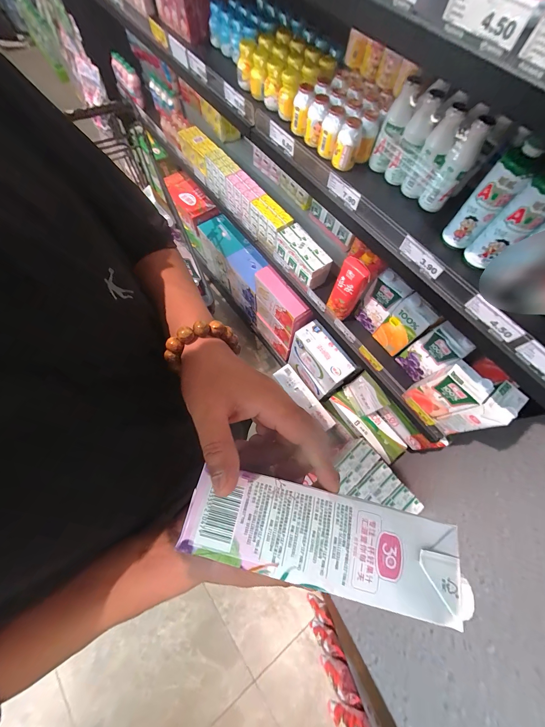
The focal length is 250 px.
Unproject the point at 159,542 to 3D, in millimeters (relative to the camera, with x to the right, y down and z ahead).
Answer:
(-114, 180, 254)

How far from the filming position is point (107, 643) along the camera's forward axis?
1006 mm

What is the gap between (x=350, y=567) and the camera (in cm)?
16.8

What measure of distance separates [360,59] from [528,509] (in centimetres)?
103.0

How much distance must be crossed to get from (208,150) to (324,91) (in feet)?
1.797

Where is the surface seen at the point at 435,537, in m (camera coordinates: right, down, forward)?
(0.115, 0.123, 0.178)

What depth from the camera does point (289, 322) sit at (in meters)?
1.005

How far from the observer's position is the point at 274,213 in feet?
2.708

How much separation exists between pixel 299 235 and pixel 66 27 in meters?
1.303

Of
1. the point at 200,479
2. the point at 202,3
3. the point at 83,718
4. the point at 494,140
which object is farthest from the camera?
the point at 83,718

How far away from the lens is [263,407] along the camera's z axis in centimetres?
19.2

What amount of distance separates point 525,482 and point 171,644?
1376 millimetres

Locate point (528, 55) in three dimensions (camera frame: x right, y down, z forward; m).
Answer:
(0.253, -0.304, 0.249)

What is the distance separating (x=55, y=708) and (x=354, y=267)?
1.832 m

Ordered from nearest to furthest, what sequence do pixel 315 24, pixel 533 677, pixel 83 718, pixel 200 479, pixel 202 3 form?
1. pixel 200 479
2. pixel 533 677
3. pixel 315 24
4. pixel 202 3
5. pixel 83 718

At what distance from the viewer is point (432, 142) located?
45.0cm

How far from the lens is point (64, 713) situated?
36.34 inches

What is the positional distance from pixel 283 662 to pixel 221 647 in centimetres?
25.5

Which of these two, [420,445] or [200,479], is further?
[420,445]

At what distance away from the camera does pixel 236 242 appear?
4.142 ft

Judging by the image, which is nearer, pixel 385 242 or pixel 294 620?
pixel 385 242

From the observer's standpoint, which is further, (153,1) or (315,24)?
(153,1)

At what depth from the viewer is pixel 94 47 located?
1.003 m
